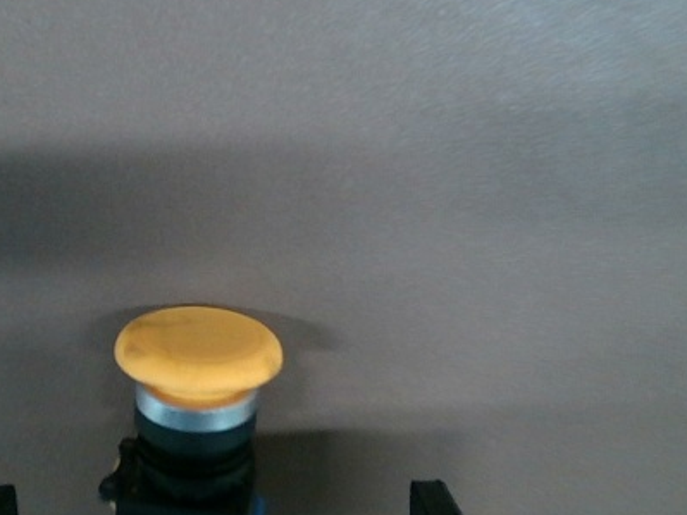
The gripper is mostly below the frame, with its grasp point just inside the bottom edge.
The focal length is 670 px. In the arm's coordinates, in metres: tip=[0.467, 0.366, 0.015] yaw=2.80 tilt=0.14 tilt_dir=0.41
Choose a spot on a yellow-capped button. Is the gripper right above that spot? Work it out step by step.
Yellow-capped button: pixel (190, 471)
Going straight down, the gripper lands at: (214, 495)
Offset right in the picture ≈ -0.005 m
Offset up in the picture ≈ 0.011 m
Picture right, in the arm's axes = (cos(yaw), sin(yaw)) = (cos(2.80), sin(2.80)) = (-0.942, 0.335)
Picture up, in the arm's axes = (-sin(yaw), cos(yaw)) = (-0.335, -0.942)
Move = offset right × picture right + offset up × picture up = -0.005 × (-0.942, 0.335) + 0.011 × (-0.335, -0.942) = (0.001, -0.012) m
Target = tip + move = (0.467, 0.366) + (0.001, -0.012) = (0.468, 0.354) m
Length of the move = √(0.001² + (-0.012)²) = 0.012 m
Lined up (within 0.02 m)? 0.012 < 0.02, so yes
